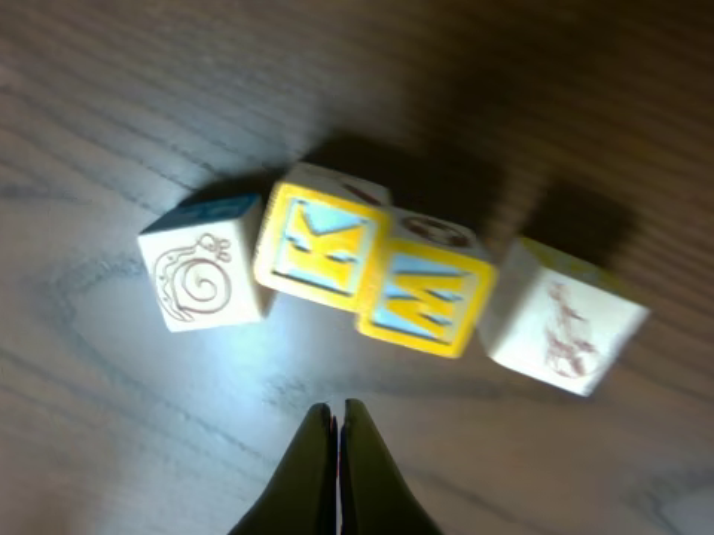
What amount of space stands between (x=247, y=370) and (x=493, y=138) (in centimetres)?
11.6

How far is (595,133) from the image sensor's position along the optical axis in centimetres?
14.3

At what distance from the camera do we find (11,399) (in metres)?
0.186

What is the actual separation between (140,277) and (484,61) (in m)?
0.130

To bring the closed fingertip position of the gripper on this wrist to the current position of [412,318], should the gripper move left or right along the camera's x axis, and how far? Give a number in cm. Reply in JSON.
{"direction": "right", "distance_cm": 2.1}

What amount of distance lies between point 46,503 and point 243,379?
0.390ft

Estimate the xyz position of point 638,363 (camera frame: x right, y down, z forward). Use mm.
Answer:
(97, 33, 172)

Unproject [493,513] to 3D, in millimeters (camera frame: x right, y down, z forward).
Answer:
(55, 100, 200)

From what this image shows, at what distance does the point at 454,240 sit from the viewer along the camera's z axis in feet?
0.449

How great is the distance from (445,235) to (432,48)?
2.07 inches

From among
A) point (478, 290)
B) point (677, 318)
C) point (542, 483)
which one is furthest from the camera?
point (542, 483)

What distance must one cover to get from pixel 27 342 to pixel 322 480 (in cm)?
16.3

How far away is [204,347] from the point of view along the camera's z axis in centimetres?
17.4

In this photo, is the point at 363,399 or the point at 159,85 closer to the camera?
the point at 159,85

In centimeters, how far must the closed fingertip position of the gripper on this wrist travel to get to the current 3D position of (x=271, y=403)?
9.3

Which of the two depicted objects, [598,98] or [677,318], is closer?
[598,98]

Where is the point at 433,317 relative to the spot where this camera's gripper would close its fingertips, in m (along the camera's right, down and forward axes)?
(0.026, -0.021, 0.038)

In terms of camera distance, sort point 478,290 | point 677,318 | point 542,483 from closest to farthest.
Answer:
1. point 478,290
2. point 677,318
3. point 542,483

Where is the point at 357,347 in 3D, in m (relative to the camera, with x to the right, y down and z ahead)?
(0.000, 0.028, 0.172)

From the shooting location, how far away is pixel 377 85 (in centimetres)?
13.9

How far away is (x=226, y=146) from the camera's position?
0.480 ft

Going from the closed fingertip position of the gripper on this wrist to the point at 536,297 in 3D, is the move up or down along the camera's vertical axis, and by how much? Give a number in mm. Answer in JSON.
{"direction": "up", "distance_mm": 26}

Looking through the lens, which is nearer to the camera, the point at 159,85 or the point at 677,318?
the point at 159,85

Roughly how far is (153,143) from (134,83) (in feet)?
0.059

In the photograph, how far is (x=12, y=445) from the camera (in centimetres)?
19.5

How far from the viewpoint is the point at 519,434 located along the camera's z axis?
0.184 meters

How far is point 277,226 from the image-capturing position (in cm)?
12.4
